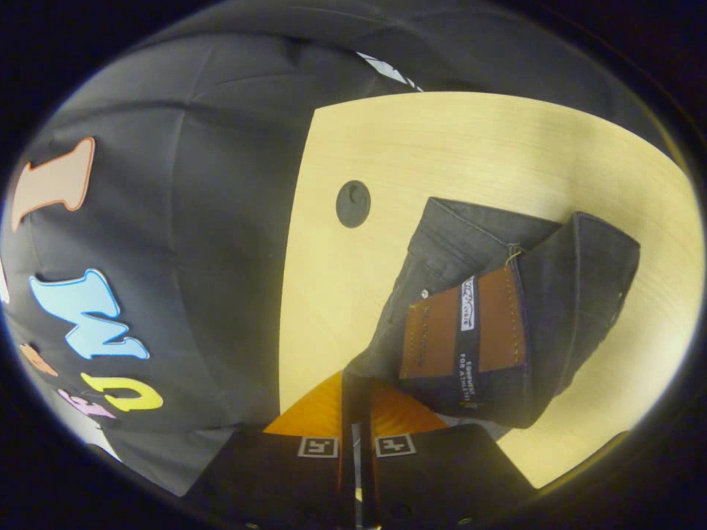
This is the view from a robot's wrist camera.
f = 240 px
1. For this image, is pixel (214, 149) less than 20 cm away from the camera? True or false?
false
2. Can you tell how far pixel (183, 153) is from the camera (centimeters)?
The camera sees pixel (183, 153) at a depth of 33.7 cm.
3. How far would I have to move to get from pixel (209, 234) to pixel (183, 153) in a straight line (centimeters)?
From pixel (209, 234) to pixel (183, 153) it is 21.0 cm.
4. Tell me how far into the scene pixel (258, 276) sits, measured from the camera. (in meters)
The estimated depth of pixel (258, 276) from the camera is 0.520 m.
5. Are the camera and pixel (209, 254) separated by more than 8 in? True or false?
true
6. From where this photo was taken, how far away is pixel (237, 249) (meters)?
Pixel (237, 249) has a depth from the camera of 0.468 m.
